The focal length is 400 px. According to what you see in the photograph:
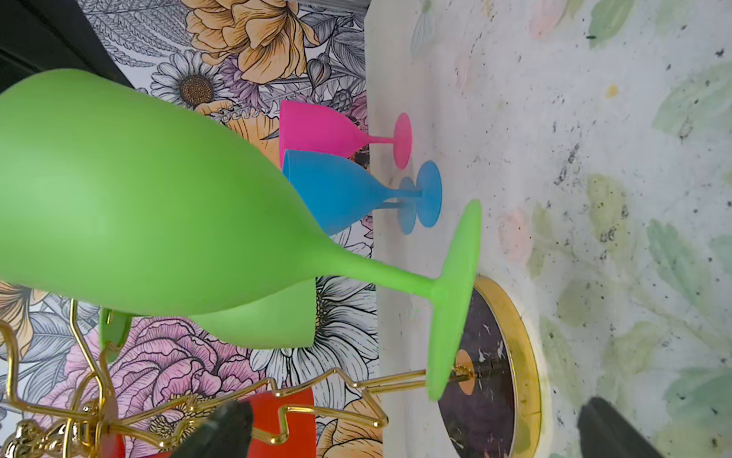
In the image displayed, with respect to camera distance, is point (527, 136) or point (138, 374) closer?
point (527, 136)

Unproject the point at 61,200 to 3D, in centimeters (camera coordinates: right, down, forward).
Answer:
(-9.0, -0.9, 13.2)

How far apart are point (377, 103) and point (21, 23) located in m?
0.560

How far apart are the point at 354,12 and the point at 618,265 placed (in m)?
0.764

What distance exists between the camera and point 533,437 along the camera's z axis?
28.7 centimetres

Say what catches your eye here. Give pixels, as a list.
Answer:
- green glass (119,199)

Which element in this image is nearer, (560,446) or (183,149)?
(183,149)

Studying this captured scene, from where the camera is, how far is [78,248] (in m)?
0.136

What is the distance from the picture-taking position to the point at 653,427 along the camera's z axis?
0.653ft

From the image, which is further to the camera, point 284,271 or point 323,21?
point 323,21

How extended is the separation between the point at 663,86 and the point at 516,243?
15.2cm

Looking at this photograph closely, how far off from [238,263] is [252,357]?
596 millimetres

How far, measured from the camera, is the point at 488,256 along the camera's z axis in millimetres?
350

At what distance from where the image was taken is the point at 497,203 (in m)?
0.334

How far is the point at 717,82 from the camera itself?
6.20 inches

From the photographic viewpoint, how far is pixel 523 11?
288 mm

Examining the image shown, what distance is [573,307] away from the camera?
251mm

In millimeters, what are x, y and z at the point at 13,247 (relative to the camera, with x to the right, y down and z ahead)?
(-107, 5, 138)
